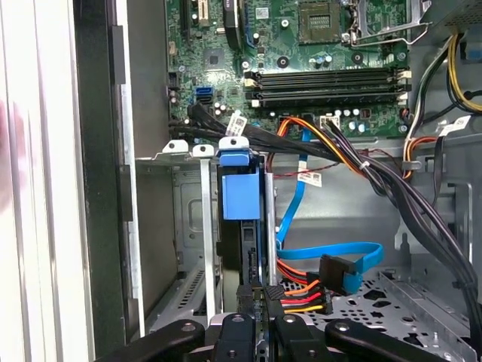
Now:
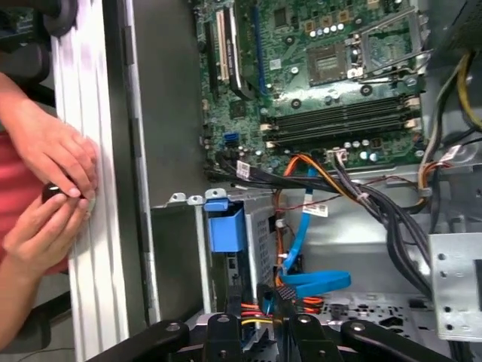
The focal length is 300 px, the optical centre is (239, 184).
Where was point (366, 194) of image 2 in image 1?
[368, 164]
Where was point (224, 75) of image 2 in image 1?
[201, 14]
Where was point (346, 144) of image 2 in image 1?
[337, 112]
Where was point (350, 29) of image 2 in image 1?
out of view
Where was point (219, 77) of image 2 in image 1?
[194, 16]
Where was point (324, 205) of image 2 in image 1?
[318, 174]
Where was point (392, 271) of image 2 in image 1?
hidden
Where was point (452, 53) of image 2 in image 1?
[443, 30]
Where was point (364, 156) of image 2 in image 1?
[352, 126]
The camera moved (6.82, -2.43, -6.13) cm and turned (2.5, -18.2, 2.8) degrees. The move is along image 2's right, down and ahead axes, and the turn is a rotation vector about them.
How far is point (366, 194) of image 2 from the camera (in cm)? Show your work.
Same point in image 1: (368, 164)
Lens distortion: small
With the camera's turn undone = (368, 164) rotated by (-2.5, 18.2, -2.8) degrees = (502, 164)
Parallax in x = 502 − 366 = 136 px
Pixels from centre = 502 − 239 = 263 px
Depth = (focal length × move right − pixels from centre × move ahead) / parallax = (300 × 6.82 − 263 × (-6.13)) / 136 = (2046 − (-1612.19)) / 136 = 3658.19 / 136 = 26.9 cm
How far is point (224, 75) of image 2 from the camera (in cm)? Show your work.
Same point in image 1: (201, 14)
Lens distortion: small
With the camera's turn undone = (201, 14) rotated by (-2.5, 18.2, -2.8) degrees = (289, 30)
Parallax in x = 289 − 224 = 65 px
Pixels from centre = 289 − 239 = 50 px
Depth = (focal length × move right − pixels from centre × move ahead) / parallax = (300 × 6.82 − 50 × (-6.13)) / 65 = (2046 − (-306.5)) / 65 = 2352.5 / 65 = 36.2 cm
